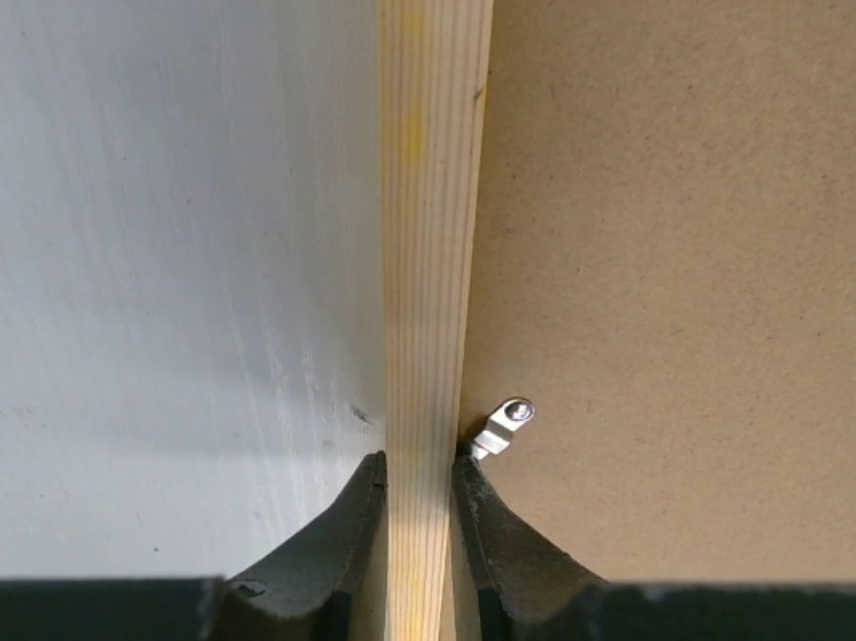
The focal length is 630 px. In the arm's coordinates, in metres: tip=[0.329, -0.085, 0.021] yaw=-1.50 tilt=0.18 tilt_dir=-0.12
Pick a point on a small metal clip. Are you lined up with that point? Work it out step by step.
Small metal clip: at (503, 428)
Going straight down, the gripper lands at: (421, 436)
Offset right in the picture ≈ 0.021 m
Offset up in the picture ≈ -0.002 m
Picture right, in the arm's axes = (cos(yaw), sin(yaw)) = (cos(-1.50), sin(-1.50)) = (0.071, -0.997)
Picture up, in the arm's axes = (-sin(yaw), cos(yaw)) = (0.997, 0.071)
Move = offset right * picture right + offset up * picture up = 0.021 * (0.071, -0.997) + (-0.002) * (0.997, 0.071) = (-0.001, -0.021) m
Target = tip + move = (0.329, -0.085) + (-0.001, -0.021) = (0.328, -0.106) m
Distance to move = sqrt((-0.001)^2 + (-0.021)^2) = 0.021 m
Lined up (within 0.02 m)? 0.021 >= 0.02, so no
